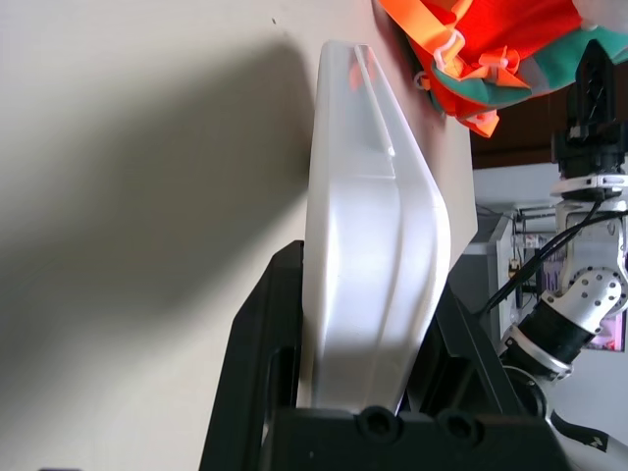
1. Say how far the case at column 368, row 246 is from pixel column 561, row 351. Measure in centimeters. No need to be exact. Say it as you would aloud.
Forty-seven centimetres.
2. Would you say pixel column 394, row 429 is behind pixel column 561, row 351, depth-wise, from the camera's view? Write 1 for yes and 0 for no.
0
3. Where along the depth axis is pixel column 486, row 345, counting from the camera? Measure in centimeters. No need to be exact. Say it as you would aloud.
Nine centimetres.
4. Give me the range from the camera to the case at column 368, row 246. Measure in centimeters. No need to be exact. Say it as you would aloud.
Eight centimetres.
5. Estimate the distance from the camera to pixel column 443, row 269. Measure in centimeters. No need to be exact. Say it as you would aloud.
Eight centimetres.
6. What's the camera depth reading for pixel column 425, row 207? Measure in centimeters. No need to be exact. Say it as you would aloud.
Eight centimetres.
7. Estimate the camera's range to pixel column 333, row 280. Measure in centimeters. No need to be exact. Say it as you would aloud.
Eight centimetres.
